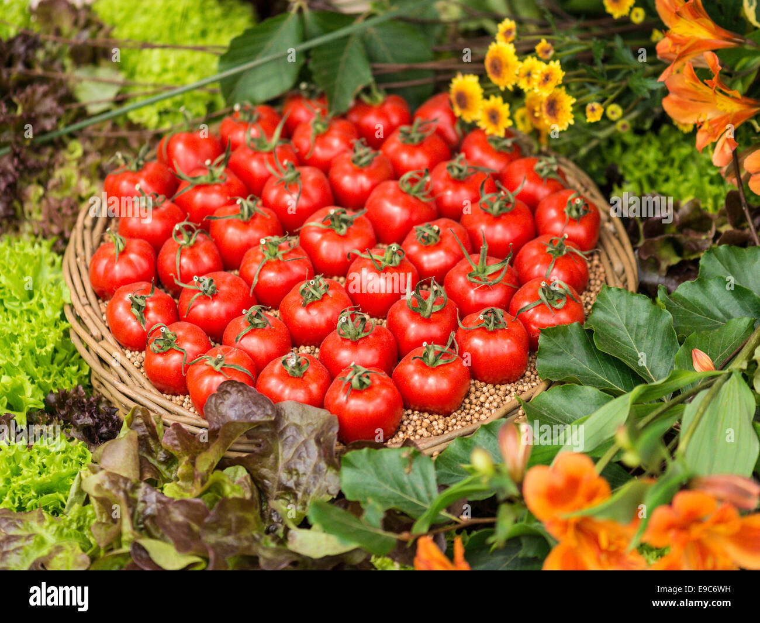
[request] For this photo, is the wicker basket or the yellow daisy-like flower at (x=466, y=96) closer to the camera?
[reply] wicker basket
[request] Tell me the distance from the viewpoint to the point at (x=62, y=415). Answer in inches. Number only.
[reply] 34.5
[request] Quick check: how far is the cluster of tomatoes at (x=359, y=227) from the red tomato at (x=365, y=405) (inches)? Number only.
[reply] 8.1
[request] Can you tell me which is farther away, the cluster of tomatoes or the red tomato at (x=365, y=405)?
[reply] cluster of tomatoes
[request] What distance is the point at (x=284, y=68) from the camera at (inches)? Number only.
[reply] 42.2
